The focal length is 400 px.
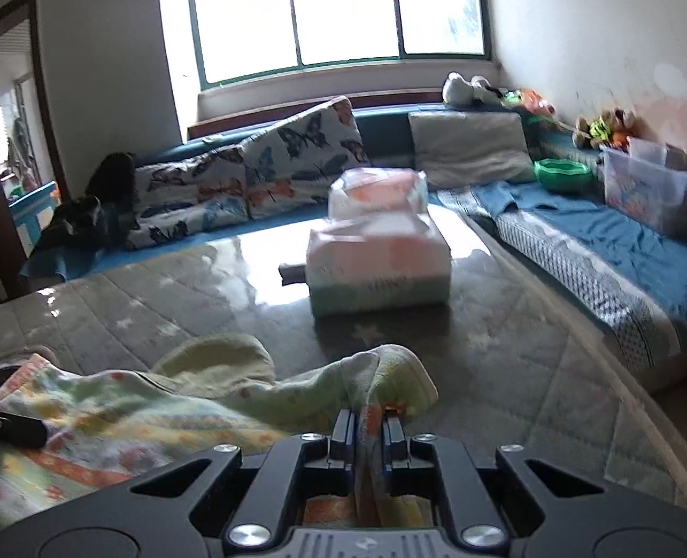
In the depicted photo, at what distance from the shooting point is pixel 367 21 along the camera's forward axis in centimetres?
236.0

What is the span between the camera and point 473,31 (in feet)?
7.954

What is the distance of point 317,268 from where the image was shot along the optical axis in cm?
31.5

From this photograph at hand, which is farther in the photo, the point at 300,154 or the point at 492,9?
the point at 492,9

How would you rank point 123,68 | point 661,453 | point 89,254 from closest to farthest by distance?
1. point 661,453
2. point 89,254
3. point 123,68

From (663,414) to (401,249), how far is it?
23.0 cm

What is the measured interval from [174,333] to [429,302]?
0.235 m

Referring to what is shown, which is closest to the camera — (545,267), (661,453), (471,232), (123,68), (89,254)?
(661,453)

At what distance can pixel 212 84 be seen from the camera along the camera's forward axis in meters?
2.436

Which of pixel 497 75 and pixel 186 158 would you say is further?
pixel 497 75

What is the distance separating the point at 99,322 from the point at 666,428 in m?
0.535

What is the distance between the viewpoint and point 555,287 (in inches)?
39.95

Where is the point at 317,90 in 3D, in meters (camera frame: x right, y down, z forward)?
(-0.183, -1.265, 2.436)

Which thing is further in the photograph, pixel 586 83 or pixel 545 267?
pixel 586 83

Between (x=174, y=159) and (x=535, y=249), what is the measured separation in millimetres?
1705

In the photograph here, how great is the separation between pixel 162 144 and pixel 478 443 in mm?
2170

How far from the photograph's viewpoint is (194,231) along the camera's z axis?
164.1 centimetres

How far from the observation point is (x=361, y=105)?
2.243 meters

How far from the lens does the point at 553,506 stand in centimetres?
5.5

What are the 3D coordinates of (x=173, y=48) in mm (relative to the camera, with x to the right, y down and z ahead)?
(-952, -1304, 1798)

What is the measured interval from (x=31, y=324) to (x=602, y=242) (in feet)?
4.654

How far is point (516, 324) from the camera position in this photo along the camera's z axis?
291 millimetres

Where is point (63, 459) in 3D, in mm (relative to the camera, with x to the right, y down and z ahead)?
(-163, 96, 167)
